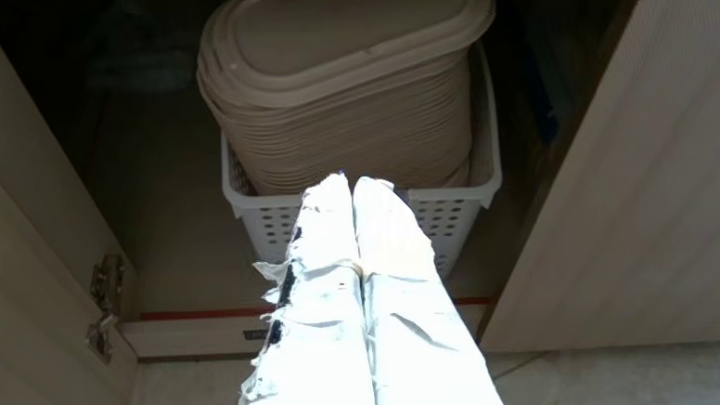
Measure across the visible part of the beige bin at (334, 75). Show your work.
Real size ≈ 22.9 cm
Endpoints: (199, 82), (468, 70)
Apparent size = √((468 - 199)² + (82 - 70)²) = 269 px
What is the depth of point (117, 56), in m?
0.913
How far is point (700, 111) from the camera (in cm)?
36.3
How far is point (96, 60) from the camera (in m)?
0.914
